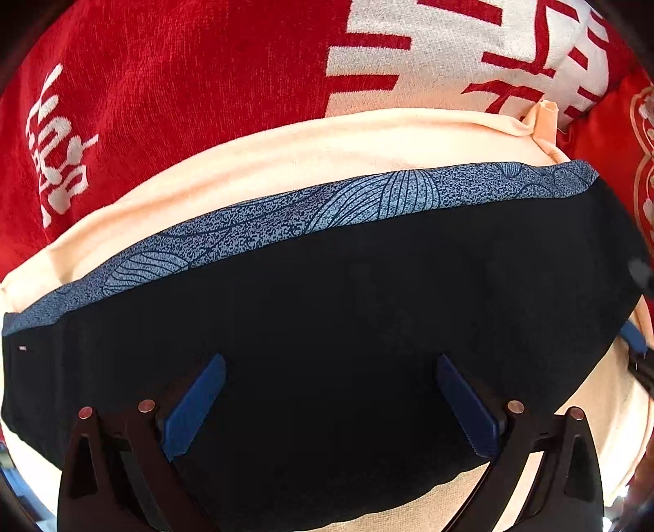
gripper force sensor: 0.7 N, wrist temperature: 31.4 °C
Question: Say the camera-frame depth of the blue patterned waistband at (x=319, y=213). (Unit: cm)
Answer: Approximately 15.5 cm.

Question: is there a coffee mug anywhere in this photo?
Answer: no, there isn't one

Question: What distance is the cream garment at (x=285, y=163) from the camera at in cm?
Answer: It's 17.1 cm away.

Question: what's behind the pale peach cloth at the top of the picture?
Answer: there's red fabric with big white designs on it behind the cloth.

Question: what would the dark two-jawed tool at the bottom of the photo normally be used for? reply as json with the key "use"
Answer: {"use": "gripping and picking up objects"}

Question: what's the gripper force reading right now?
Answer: 0.7 N

